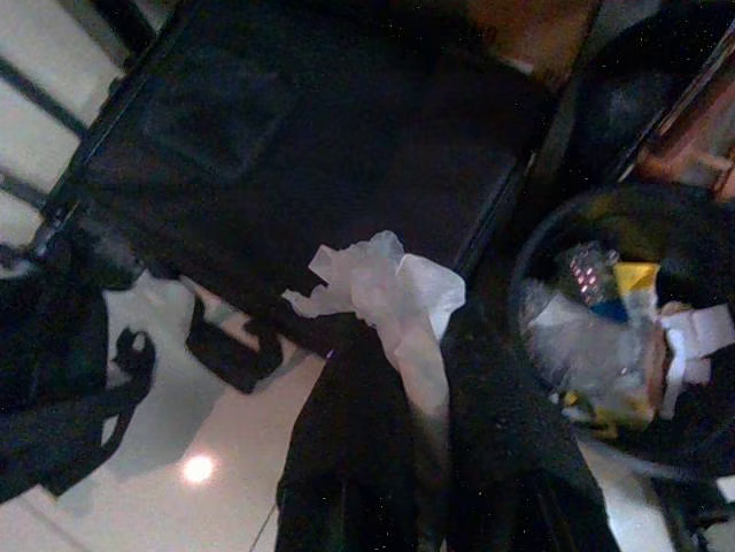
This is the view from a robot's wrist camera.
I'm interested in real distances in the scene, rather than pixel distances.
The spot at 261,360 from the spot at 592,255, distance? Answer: 43.4 cm
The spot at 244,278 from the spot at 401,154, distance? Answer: 18.8 cm
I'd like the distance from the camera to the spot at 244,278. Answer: 43.8 cm
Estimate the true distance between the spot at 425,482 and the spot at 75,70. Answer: 81.9 cm
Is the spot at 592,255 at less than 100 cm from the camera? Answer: yep
